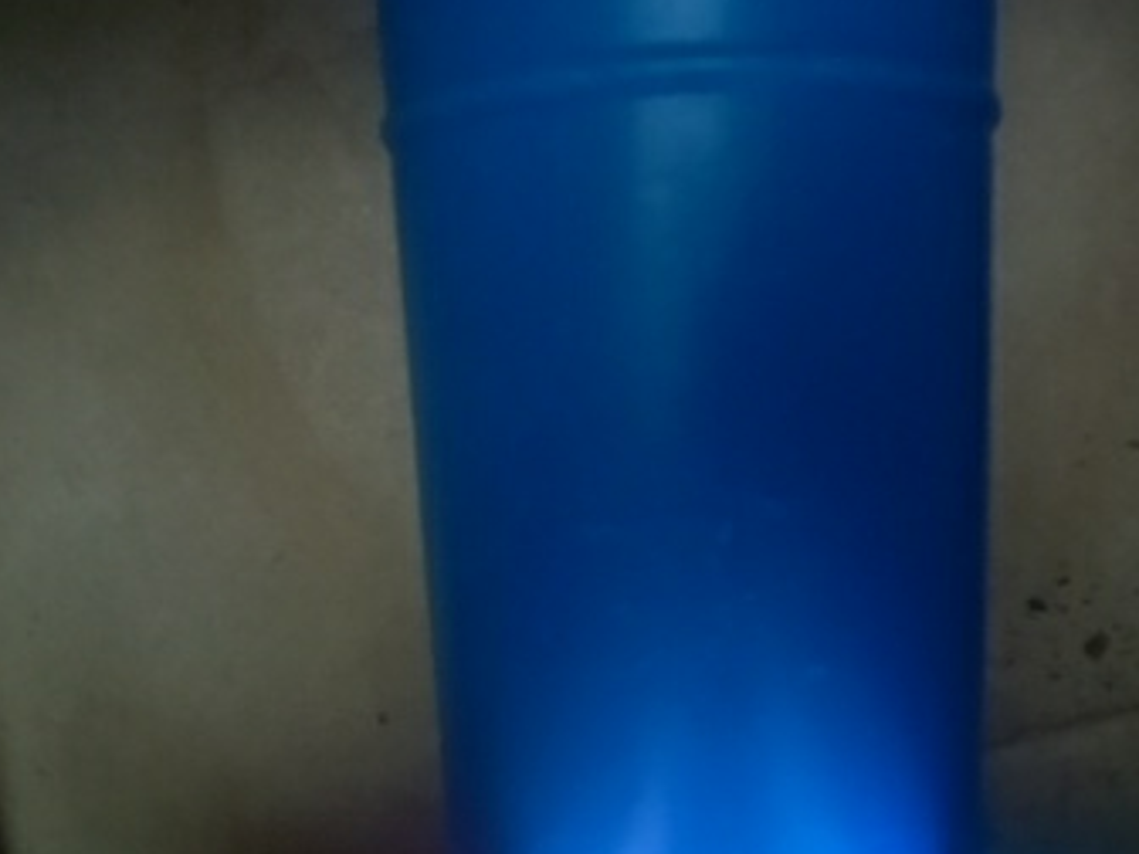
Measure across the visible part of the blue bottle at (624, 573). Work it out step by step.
Actual size ≈ 3.3 cm
Edge pixels: (430, 578), (980, 566)
Size in pixels = √((980 - 430)² + (578 - 566)²) = 550 px
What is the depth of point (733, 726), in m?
0.060
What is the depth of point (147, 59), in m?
0.075
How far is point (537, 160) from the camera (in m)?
0.056
